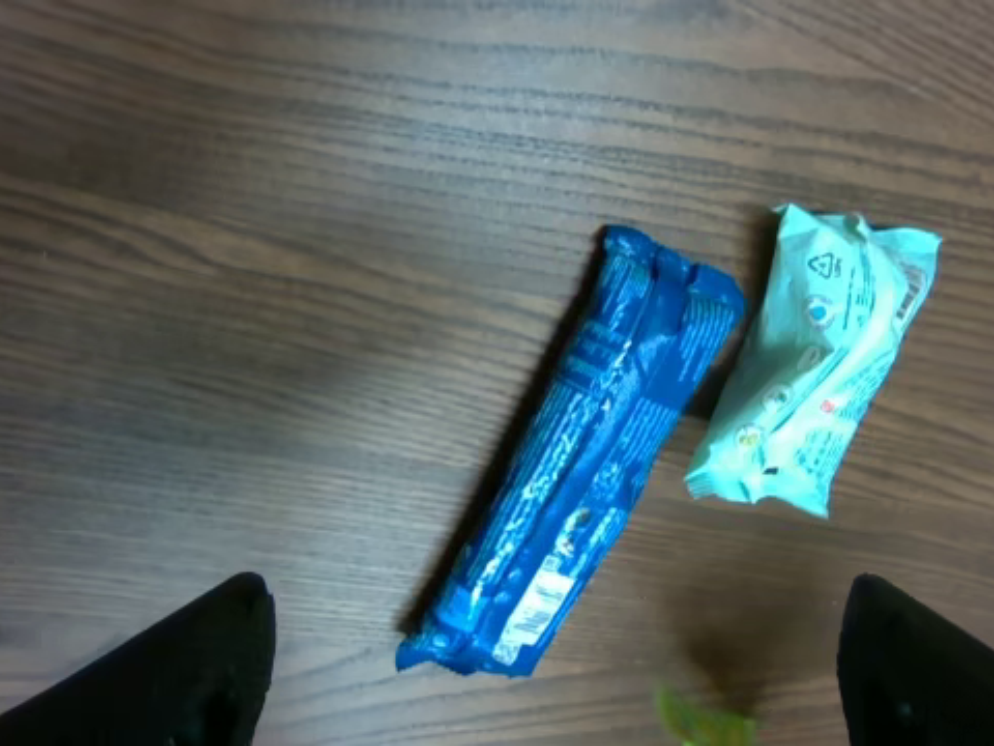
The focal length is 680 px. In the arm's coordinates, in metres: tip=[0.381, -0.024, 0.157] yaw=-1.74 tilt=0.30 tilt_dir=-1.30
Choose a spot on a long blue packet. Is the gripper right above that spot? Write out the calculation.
Long blue packet: pixel (665, 303)
Where the gripper would land: (423, 324)
Offset right in the image: about 0.085 m
Offset up in the image: about 0.008 m
Image right, in the arm's axes = (cos(yaw), sin(yaw)) = (cos(-1.74), sin(-1.74)) = (-0.168, -0.986)
Image up, in the arm's axes = (-sin(yaw), cos(yaw)) = (0.986, -0.168)
Move = offset right * image right + offset up * image up = 0.085 * (-0.168, -0.986) + 0.008 * (0.986, -0.168) = (-0.006, -0.085) m
Target = tip + move = (0.381, -0.024) + (-0.006, -0.085) = (0.375, -0.109) m
Distance to move = sqrt((-0.006)^2 + (-0.085)^2) = 0.085 m
Lined up (within 0.02 m)? 0.085 >= 0.02, so no
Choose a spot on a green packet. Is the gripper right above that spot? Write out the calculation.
Green packet: pixel (850, 272)
Where the gripper would land: (423, 324)
Offset right in the image: about 0.151 m
Offset up in the image: about 0.021 m
Image right, in the arm's axes = (cos(yaw), sin(yaw)) = (cos(-1.74), sin(-1.74)) = (-0.168, -0.986)
Image up, in the arm's axes = (-sin(yaw), cos(yaw)) = (0.986, -0.168)
Move = offset right * image right + offset up * image up = 0.151 * (-0.168, -0.986) + 0.021 * (0.986, -0.168) = (-0.005, -0.152) m
Target = tip + move = (0.381, -0.024) + (-0.005, -0.152) = (0.376, -0.176) m
Distance to move = sqrt((-0.005)^2 + (-0.152)^2) = 0.152 m
Lined up (within 0.02 m)? 0.152 >= 0.02, so no
